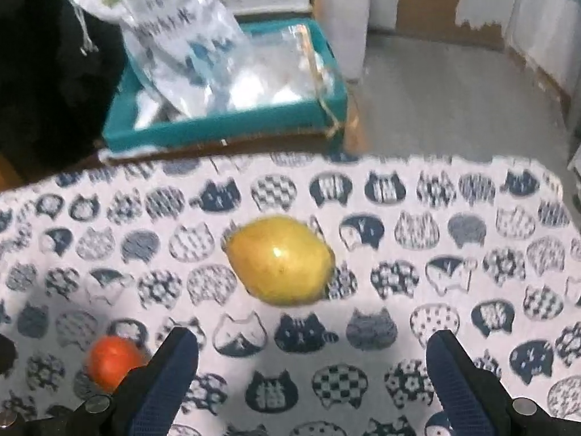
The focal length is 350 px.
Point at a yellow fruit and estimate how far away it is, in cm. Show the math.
Position in the image: (280, 267)
Opposite edges: (255, 219), (310, 302)
Span in the image = √((310 − 255)² + (302 − 219)²) = 100 px
Real span ≈ 7.3 cm
Distance from the camera = focal length × real span ÷ span in the image = 350 × 7.3 ÷ 100 = 25.6 cm
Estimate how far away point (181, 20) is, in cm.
44.7
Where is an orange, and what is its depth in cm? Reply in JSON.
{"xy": [115, 359], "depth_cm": 21.0}
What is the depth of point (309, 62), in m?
0.39
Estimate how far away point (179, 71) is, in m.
0.45
